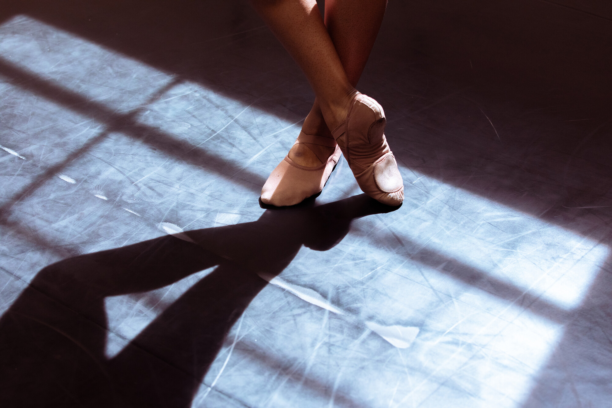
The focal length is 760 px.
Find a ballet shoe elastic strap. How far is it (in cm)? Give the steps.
Pixel: (316, 145)
Endpoints: (298, 136), (333, 152)
Span in pixels = √((333 - 298)² + (152 - 136)²) = 38 px
Real span ≈ 7.2 cm
Distance = focal length × real span / span in pixels = 760 × 7.2 / 38 = 144.0 cm
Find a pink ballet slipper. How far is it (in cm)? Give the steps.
Pixel: (369, 151)
Endpoints: (352, 97), (388, 204)
Span in pixels = √((388 - 352)² + (204 - 97)²) = 113 px
Real span ≈ 19.8 cm
Distance = focal length × real span / span in pixels = 760 × 19.8 / 113 = 133.2 cm
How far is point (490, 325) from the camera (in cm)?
119.5
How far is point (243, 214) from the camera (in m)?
1.353
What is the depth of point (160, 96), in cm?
163.1
